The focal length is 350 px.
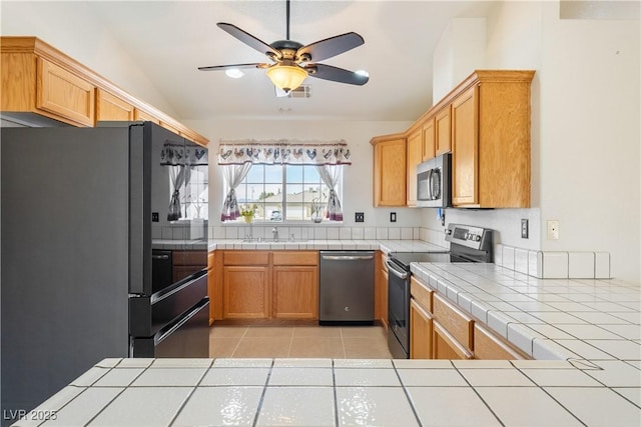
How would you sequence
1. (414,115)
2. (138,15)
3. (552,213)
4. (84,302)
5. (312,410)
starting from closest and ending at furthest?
(312,410), (84,302), (552,213), (138,15), (414,115)

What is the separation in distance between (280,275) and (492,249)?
80.5 inches

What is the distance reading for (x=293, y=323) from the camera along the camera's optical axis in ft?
11.8

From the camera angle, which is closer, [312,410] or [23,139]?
[312,410]

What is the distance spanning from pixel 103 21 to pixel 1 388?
8.42 ft

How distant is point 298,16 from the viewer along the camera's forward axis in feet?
8.68

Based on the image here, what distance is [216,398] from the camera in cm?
60

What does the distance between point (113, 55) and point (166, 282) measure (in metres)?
2.25

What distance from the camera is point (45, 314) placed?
158cm

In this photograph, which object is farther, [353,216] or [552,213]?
[353,216]

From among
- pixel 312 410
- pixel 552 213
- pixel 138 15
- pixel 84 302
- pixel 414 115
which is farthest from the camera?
pixel 414 115

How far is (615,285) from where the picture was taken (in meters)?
1.70

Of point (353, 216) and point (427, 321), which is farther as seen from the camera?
point (353, 216)

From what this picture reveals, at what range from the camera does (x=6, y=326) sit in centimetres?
158

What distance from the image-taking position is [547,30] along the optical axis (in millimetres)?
1874

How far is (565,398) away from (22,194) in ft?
6.84

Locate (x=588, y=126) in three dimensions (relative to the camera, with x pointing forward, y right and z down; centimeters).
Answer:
(186, 142, -46)

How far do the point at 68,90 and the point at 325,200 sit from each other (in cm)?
283

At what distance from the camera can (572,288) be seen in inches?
64.6

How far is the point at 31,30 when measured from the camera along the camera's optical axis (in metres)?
2.10

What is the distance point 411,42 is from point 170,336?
9.25 feet

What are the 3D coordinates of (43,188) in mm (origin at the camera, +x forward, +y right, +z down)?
(1595, -1266, -114)

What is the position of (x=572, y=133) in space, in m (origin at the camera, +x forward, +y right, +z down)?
(1.86, 1.34, -0.43)
